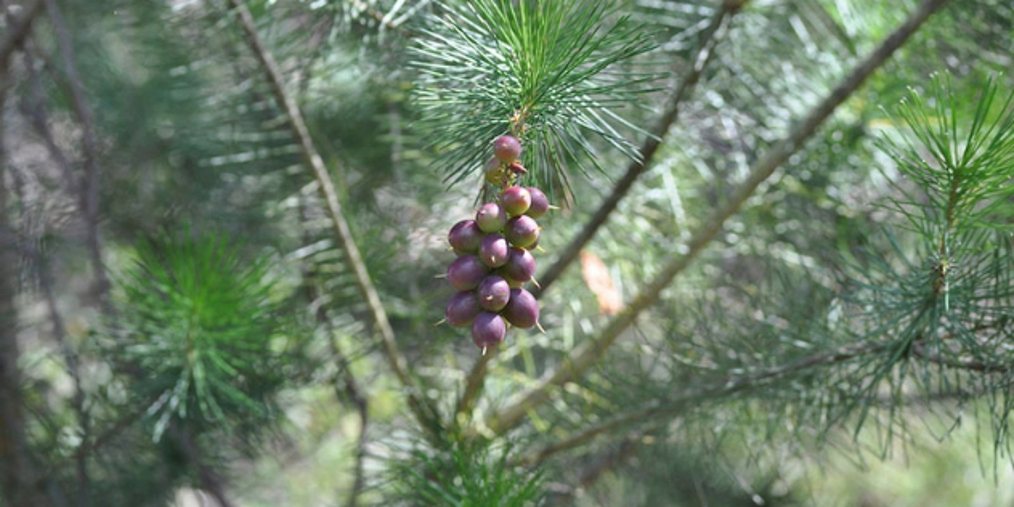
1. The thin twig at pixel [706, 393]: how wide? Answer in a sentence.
A grasp on the thin twig at pixel [706, 393] requires a jaw opening of about 0.4 cm.
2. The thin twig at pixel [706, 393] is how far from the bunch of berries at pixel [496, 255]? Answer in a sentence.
Taking depth into account, the bunch of berries at pixel [496, 255] and the thin twig at pixel [706, 393] are 20.4 cm apart.
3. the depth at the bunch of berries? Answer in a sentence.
The bunch of berries lies at roughly 41.7 cm from the camera.
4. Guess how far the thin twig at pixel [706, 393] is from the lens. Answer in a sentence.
Measured from the camera, the thin twig at pixel [706, 393] is 58.9 cm away.
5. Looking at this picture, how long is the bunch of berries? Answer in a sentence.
In real life, the bunch of berries is about 6.8 cm long.
